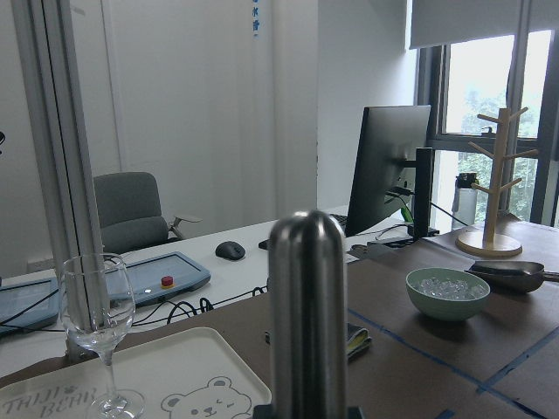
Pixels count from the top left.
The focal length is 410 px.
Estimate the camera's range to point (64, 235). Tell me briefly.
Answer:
Estimated at 55.9cm.
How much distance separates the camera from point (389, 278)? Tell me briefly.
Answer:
Approximately 85.9cm.
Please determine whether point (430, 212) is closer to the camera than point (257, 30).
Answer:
yes
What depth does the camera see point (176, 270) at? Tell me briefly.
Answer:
Roughly 111.8cm.
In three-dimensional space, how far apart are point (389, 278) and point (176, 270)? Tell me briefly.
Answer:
Looks like 57.7cm.
